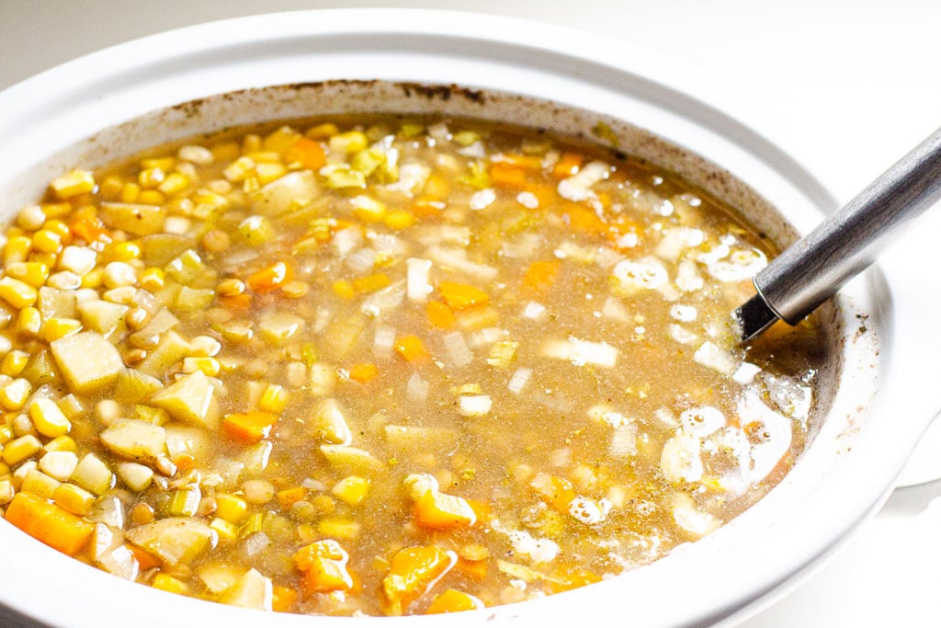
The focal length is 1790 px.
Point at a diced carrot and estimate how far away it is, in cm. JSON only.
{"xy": [49, 523], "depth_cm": 46.2}
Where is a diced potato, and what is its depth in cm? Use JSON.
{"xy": [175, 538], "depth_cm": 46.1}
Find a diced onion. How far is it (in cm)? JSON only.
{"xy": [582, 352], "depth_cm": 51.2}
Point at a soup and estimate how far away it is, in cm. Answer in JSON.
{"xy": [366, 365], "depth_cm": 51.1}
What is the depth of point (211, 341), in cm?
52.0
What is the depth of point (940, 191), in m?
0.458
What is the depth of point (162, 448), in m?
0.487
